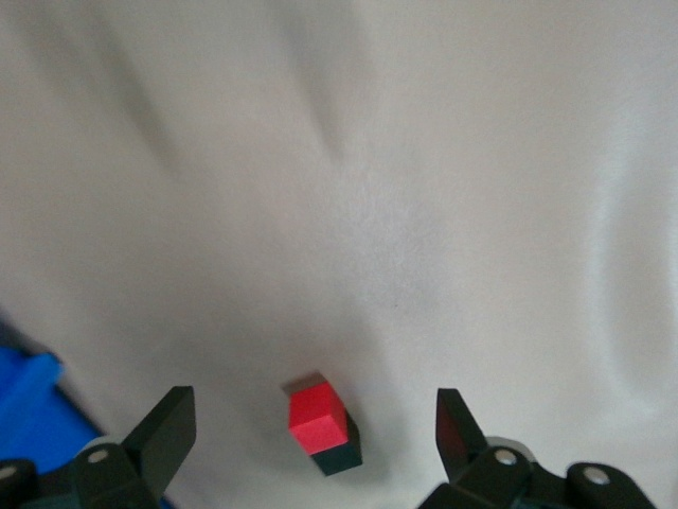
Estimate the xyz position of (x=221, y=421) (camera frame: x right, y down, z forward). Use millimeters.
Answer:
(-100, 134, 338)

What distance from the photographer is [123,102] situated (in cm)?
21.3

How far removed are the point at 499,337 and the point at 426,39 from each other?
218 millimetres

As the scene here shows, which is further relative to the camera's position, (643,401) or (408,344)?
(643,401)

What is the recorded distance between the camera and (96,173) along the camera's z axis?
0.230 m

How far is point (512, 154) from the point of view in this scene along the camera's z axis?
0.241m

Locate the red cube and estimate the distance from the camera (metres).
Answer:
[316, 419], 0.285 metres

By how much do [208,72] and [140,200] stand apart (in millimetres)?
85

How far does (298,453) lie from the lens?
365 millimetres

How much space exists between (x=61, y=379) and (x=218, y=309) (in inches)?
5.05

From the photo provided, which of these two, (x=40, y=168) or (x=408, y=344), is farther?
(x=408, y=344)

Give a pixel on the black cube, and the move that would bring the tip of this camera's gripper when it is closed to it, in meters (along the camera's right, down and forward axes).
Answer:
(341,457), offset (0.010, 0.089, 0.147)

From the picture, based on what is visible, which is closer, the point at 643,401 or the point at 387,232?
the point at 387,232

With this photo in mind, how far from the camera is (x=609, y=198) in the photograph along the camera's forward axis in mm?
260

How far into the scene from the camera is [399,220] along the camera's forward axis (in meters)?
0.259

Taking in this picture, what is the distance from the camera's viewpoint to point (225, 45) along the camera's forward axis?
8.00 inches

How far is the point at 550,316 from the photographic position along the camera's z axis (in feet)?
1.008

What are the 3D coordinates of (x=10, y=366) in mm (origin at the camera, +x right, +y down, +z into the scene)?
(-206, 66, 252)

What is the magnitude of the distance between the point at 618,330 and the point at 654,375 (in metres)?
0.073
